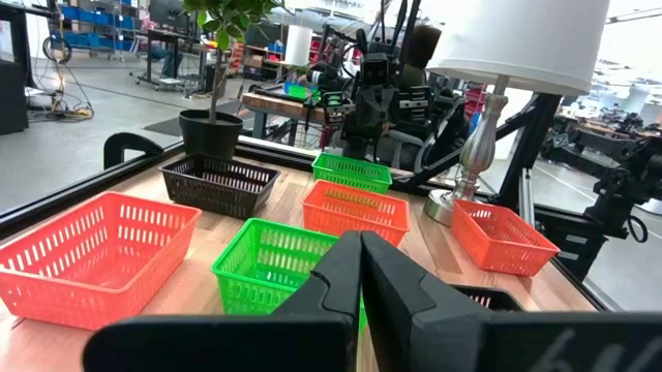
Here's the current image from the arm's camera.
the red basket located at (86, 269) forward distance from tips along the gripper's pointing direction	19 cm
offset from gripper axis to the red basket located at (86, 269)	left by 26 cm, down by 14 cm
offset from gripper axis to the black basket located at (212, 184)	left by 19 cm, down by 10 cm
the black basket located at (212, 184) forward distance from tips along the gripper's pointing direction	36 cm
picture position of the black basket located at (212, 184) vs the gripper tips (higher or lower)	higher
